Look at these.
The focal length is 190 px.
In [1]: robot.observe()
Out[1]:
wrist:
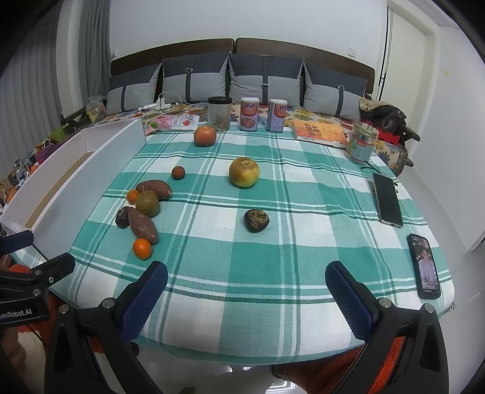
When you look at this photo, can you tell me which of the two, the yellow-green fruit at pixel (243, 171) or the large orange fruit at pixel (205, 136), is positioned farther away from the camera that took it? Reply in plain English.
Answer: That would be the large orange fruit.
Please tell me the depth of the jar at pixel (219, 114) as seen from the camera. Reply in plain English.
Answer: That's 58.6 centimetres.
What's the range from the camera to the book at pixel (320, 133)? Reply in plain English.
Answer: Depth: 61.2 centimetres.
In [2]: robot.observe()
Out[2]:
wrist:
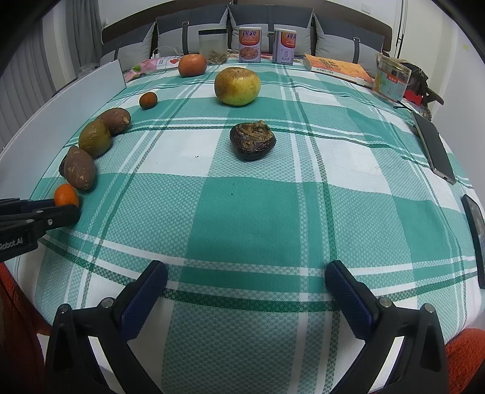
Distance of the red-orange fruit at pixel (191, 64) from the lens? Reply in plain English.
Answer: 31.1 centimetres, roughly.
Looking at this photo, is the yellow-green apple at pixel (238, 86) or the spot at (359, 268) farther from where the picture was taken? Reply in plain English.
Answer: I think the yellow-green apple at pixel (238, 86).
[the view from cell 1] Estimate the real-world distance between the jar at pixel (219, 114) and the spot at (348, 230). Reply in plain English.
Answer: My estimate is 54.0 centimetres.
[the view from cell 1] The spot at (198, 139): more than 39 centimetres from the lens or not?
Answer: yes
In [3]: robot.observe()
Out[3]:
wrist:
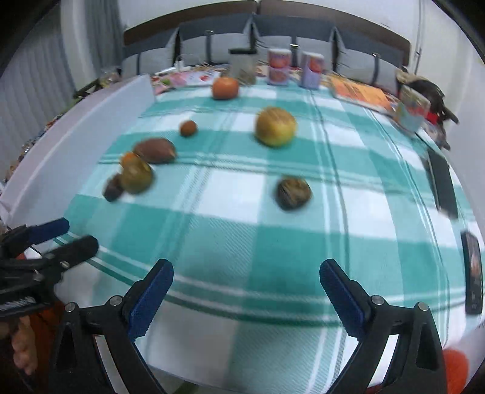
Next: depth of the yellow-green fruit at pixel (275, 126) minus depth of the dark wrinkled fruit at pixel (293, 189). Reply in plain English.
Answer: 4.6 centimetres behind.
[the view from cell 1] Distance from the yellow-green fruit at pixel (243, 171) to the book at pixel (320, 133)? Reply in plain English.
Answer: Somewhere around 42.7 centimetres.
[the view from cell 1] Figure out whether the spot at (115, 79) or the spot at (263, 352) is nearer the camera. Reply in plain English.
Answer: Should be the spot at (263, 352).
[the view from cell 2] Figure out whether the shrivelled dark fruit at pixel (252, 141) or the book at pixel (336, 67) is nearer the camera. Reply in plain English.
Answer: The shrivelled dark fruit, by the look of it.
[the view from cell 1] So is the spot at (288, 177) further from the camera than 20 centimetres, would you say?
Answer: yes
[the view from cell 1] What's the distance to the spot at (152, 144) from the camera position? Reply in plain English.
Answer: Close to 54.5 centimetres.
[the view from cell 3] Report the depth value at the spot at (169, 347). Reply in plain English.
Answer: I'd say 12.3 centimetres.
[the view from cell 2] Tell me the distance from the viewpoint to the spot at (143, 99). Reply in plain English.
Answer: About 23.1 centimetres from the camera.
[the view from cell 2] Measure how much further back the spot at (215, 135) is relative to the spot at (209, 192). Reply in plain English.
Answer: The gap is 4.6 centimetres.
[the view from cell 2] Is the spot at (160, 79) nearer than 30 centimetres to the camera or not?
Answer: no
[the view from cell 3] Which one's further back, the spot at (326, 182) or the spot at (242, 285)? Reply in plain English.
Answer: The spot at (326, 182) is deeper.
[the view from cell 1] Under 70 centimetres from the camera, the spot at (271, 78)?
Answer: no
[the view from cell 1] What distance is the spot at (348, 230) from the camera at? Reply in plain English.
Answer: The spot at (348, 230) sits about 31.9 centimetres away.
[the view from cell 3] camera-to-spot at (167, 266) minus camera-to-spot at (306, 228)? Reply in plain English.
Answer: Looks like -9.0 centimetres.
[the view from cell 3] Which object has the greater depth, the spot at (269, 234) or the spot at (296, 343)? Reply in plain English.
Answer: The spot at (269, 234) is farther.
